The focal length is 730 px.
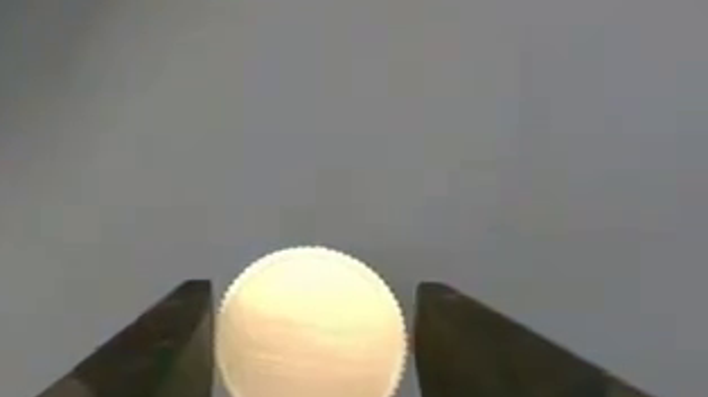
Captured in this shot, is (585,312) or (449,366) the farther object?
(585,312)

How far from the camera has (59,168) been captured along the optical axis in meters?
0.162

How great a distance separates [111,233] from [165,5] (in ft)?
0.179

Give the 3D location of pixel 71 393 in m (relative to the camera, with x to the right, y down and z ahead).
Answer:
(-0.027, 0.019, 0.067)

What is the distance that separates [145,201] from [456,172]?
0.229 feet

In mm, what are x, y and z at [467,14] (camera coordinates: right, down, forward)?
(25, -41, 166)

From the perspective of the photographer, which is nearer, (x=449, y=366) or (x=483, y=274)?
(x=449, y=366)

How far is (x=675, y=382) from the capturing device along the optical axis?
162 mm

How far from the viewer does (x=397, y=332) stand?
0.329 ft

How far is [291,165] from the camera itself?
0.536 ft

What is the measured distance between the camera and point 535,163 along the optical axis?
0.164 metres

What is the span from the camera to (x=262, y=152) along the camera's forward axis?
0.537 ft

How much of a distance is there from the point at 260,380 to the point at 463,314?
0.091ft

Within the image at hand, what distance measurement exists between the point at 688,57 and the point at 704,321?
56 millimetres

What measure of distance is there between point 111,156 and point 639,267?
0.118 meters

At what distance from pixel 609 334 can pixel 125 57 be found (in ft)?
0.403

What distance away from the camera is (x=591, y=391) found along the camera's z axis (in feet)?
0.244

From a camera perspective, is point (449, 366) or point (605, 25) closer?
point (449, 366)

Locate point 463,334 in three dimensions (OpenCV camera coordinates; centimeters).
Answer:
(1.2, 1.6, 8.9)

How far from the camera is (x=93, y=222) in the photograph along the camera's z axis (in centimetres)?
16.2

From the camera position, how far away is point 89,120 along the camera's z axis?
163mm
